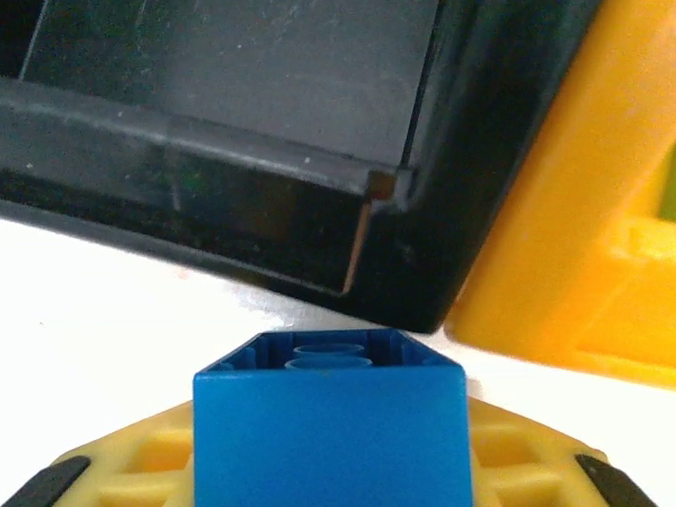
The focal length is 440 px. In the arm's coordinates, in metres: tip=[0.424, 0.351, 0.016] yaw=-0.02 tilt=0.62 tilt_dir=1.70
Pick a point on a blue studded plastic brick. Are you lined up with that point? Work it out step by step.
Blue studded plastic brick: at (331, 429)
Spot straight below the gripper: (321, 409)
Offset right in the picture ≈ 0.006 m
Offset up in the picture ≈ 0.007 m (measured parallel to the ground, though from here the point appears below the landing spot)
Picture right, in the arm's axes = (cos(yaw), sin(yaw)) = (cos(-0.02), sin(-0.02)) = (1.000, -0.020)
Picture up, in the arm's axes = (-sin(yaw), cos(yaw)) = (0.020, 1.000)
Move = offset right × picture right + offset up × picture up = 0.006 × (1.000, -0.020) + 0.007 × (0.020, 1.000) = (0.006, 0.007) m
Goal = tip + move = (0.424, 0.351) + (0.006, 0.007) = (0.430, 0.358) m
Length of the move = √(0.006² + 0.007²) = 0.009 m
Lined up (within 0.02 m)? 0.009 < 0.02, so yes
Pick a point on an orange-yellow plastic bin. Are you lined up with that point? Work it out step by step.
Orange-yellow plastic bin: at (553, 251)
Spot straight below the gripper: (321, 409)
Offset right in the picture ≈ 0.031 m
Offset up in the picture ≈ 0.027 m
Picture right, in the arm's axes = (cos(yaw), sin(yaw)) = (cos(-0.02), sin(-0.02)) = (1.000, -0.020)
Picture up, in the arm's axes = (-sin(yaw), cos(yaw)) = (0.020, 1.000)
Move = offset right × picture right + offset up × picture up = 0.031 × (1.000, -0.020) + 0.027 × (0.020, 1.000) = (0.032, 0.026) m
Goal = tip + move = (0.424, 0.351) + (0.032, 0.026) = (0.456, 0.377) m
Length of the move = √(0.032² + 0.026²) = 0.041 m
Lined up (within 0.02 m)? 0.041 ≥ 0.02, so no
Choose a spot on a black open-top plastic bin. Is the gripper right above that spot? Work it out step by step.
Black open-top plastic bin: at (241, 183)
Spot straight below the gripper: (321, 409)
Offset right in the picture ≈ -0.007 m
Offset up in the picture ≈ 0.038 m
Picture right, in the arm's axes = (cos(yaw), sin(yaw)) = (cos(-0.02), sin(-0.02)) = (1.000, -0.020)
Picture up, in the arm's axes = (-sin(yaw), cos(yaw)) = (0.020, 1.000)
Move = offset right × picture right + offset up × picture up = -0.007 × (1.000, -0.020) + 0.038 × (0.020, 1.000) = (-0.006, 0.038) m
Goal = tip + move = (0.424, 0.351) + (-0.006, 0.038) = (0.418, 0.389) m
Length of the move = √((-0.006)² + 0.038²) = 0.038 m
Lined up (within 0.02 m)? 0.038 ≥ 0.02, so no
